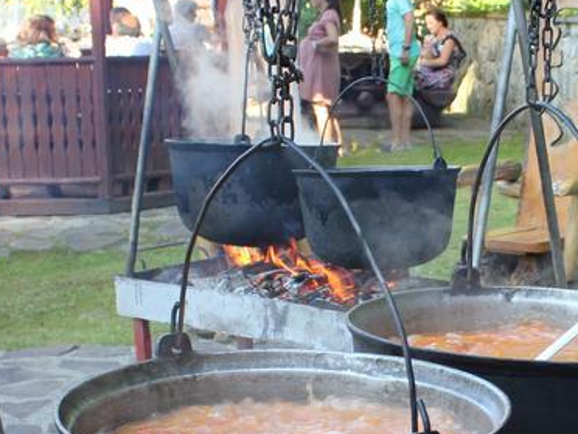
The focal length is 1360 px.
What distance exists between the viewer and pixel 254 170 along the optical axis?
548 cm

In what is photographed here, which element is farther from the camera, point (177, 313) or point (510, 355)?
point (510, 355)

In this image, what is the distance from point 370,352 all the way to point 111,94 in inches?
450

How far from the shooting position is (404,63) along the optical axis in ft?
54.5

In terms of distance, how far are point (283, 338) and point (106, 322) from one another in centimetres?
331

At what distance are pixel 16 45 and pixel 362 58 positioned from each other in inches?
249

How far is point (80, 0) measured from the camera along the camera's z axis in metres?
18.7

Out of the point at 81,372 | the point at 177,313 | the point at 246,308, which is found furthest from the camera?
the point at 81,372

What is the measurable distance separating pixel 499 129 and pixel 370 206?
1759mm

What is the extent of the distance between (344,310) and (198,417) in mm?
2910

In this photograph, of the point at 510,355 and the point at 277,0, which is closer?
the point at 277,0

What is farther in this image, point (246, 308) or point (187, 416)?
point (246, 308)

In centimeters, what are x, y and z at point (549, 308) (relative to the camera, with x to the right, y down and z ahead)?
(62, 22, 322)

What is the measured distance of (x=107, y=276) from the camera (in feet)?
33.9

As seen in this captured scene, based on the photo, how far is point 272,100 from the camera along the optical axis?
250 centimetres

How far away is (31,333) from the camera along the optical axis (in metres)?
8.52

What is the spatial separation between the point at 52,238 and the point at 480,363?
998 centimetres

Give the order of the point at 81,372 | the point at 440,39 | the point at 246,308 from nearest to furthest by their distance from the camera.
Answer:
the point at 246,308, the point at 81,372, the point at 440,39

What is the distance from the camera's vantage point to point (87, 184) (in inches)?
541

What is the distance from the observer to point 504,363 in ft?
7.99

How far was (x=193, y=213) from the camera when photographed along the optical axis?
5839 millimetres

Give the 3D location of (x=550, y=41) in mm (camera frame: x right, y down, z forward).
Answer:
(706, -476, 3661)

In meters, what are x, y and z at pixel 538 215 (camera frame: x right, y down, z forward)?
(1.48, -0.02, 7.98)
